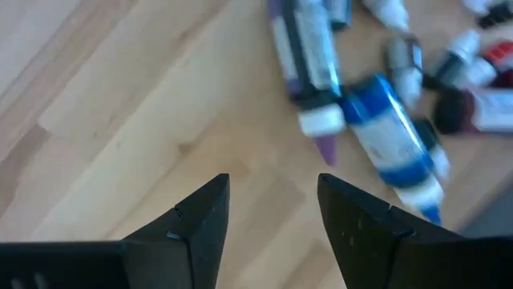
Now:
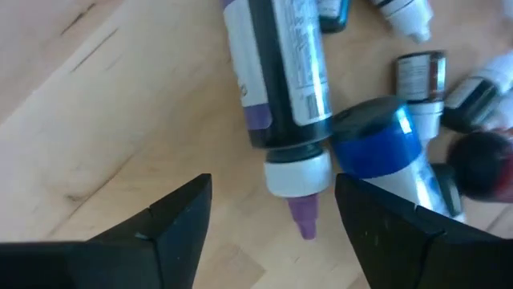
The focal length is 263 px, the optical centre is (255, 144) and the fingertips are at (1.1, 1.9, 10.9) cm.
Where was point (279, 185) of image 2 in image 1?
[308, 129]
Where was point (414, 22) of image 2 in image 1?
[395, 19]
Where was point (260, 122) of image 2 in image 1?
[294, 89]
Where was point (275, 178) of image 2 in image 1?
[306, 125]
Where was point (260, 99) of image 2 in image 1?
[293, 75]
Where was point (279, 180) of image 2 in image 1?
[308, 126]
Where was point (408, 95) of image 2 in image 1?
[395, 69]
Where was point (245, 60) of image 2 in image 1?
[283, 52]
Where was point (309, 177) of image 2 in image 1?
[327, 124]
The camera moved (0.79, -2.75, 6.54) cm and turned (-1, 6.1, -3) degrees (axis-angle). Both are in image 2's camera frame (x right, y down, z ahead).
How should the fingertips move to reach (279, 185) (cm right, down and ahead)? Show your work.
Match in image 1: (308, 129)
Lens distortion: small
Without the rotation = (308, 129) rotated by (1, -6.1, 3) degrees = (280, 127)
Disparity in y = 127 − 185 = -58 px
Pixels from centre = 127 − 144 = -17 px
Depth = (focal length × move down − pixels from centre × move ahead) ÷ disparity = (263 × (-2.75) − (-17) × 6.54) ÷ (-58) = (-723.25 − (-111.18)) ÷ (-58) = -612.07 ÷ (-58) = 10.6 cm
Right of the camera = (x − centre x) × depth ÷ focal length = (279 − 255) × 10.6 ÷ 263 = 1.0 cm
Down from the camera = (y − centre y) × depth ÷ focal length = (185 − 144) × 10.6 ÷ 263 = 1.7 cm
Offset = (right, down, depth) − fingertips = (1.0, 1.7, 10.6) − (1.1, 1.9, 10.9) = (-0.1, -0.2, -0.3) cm
Would the fingertips close on that exact spot? yes
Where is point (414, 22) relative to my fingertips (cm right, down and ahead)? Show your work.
Match in image 1: (395, 19)
Lens distortion: small
Without the rotation = (395, 19) rotated by (1, -6.1, 3) degrees = (368, 26)
Disparity in x = 368 − 414 = -46 px
Pixels from centre = 368 − 255 = 113 px
Depth = (focal length × move right − pixels from centre × move ahead) ÷ disparity = (263 × 0.79 − 113 × 6.54) ÷ (-46) = (207.77 − 739.02) ÷ (-46) = -531.25 ÷ (-46) = 11.5 cm
Right of the camera ≈ 7.1 cm
Down from the camera ≈ -5.4 cm
Offset = (right, down, depth) − fingertips = (7.1, -5.4, 11.5) − (1.1, 1.9, 10.9) = (6.0, -7.3, 0.6) cm
Would the fingertips close on that exact spot? no
